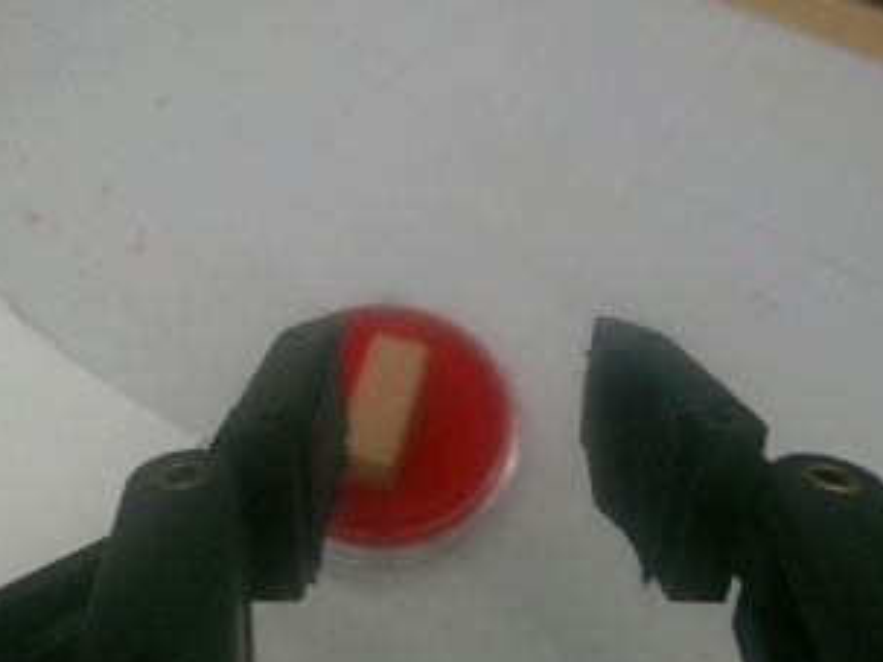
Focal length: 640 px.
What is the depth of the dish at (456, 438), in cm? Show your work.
True span ≈ 7.4 cm
Opposite edges: (419, 559), (432, 314)
Span in the image = sqrt((432 - 419)^2 + (559 - 314)^2) = 245 px
Depth = focal length * true span / span in the image = 640 * 7.4 / 245 = 19.3 cm
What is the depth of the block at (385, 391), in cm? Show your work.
True span ≈ 4.0 cm
Opposite edges: (359, 483), (400, 340)
Span in the image = sqrt((400 - 359)^2 + (483 - 340)^2) = 149 px
Depth = focal length * true span / span in the image = 640 * 4.0 / 149 = 17.2 cm
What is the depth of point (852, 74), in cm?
30.8
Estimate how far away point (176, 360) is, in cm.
20.7
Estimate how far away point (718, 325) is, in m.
0.225
